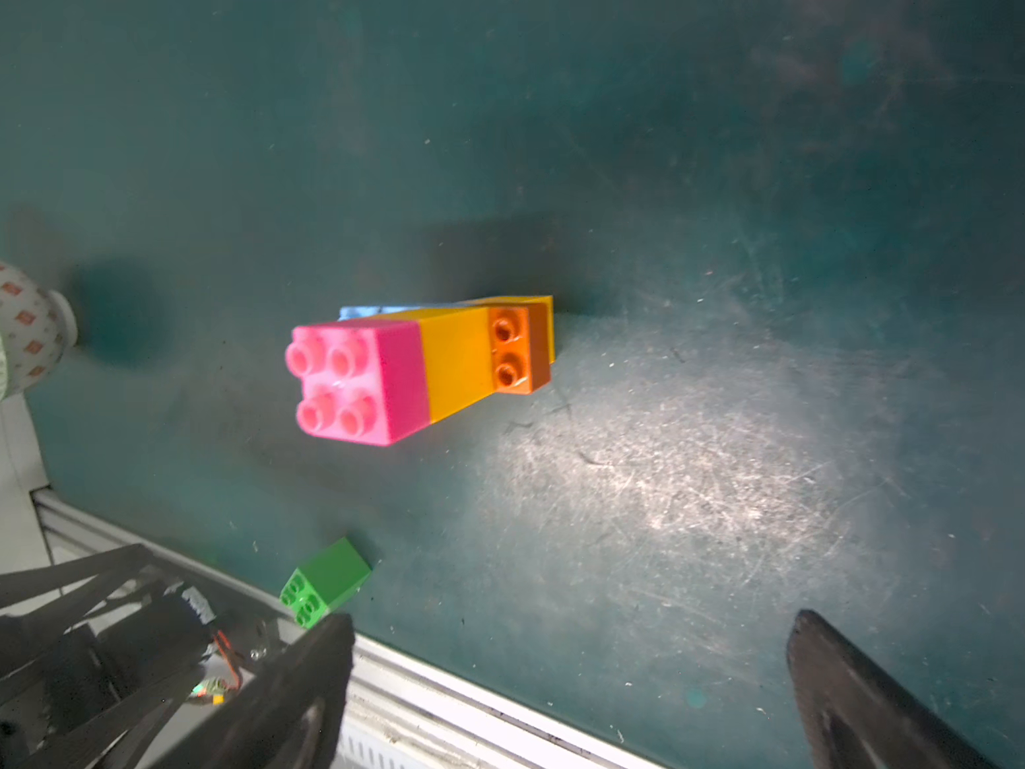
A vertical partition drawn in the image halfway between the orange brick seen at (516,323) and the pink brick seen at (358,361) splits the picture in two. Which part holds the pink brick seen at (358,361): right or left?
Answer: Left
Would a hand coming straight in from the left edge of the frame pass the pink brick seen at (358,361)'s horizontal position before reaching the orange brick seen at (516,323)'s?
Answer: Yes
If the two were slid sideways, each keeping its distance from the camera, until they overlapped in the picture, which of the orange brick seen at (516,323) or the green brick seen at (322,584) would be partly hidden?
Answer: The green brick
If a robot cleared objects in order of distance from the camera, nearest first, would the orange brick seen at (516,323) be cleared before the green brick seen at (322,584)?
Answer: Yes
If I flick the green brick seen at (322,584) sideways toward whichever left-or-right border of the image is farthest, does it go right or left?
Answer: Right
